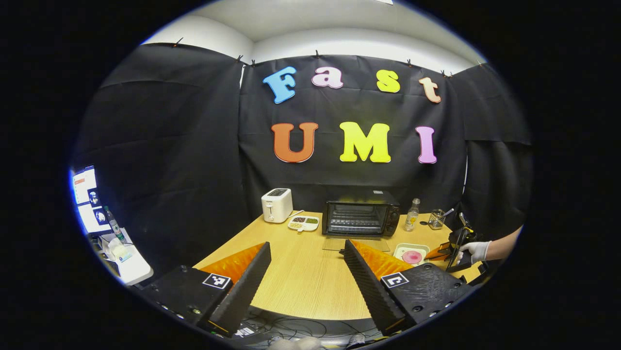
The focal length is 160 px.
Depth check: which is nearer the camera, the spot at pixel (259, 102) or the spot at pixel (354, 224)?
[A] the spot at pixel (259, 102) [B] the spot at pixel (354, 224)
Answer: B
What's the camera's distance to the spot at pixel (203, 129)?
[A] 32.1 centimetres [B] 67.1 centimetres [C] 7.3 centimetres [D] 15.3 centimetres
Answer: B
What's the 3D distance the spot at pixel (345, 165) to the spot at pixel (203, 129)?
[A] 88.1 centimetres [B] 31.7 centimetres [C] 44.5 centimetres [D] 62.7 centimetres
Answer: A
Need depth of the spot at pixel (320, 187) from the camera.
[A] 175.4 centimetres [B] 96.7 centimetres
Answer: B
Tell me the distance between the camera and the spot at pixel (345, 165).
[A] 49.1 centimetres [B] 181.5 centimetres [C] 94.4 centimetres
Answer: C
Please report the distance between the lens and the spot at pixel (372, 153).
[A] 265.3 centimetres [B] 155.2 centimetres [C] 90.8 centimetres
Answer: C
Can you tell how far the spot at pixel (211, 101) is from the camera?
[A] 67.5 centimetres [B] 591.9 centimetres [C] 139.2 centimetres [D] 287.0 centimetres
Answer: A
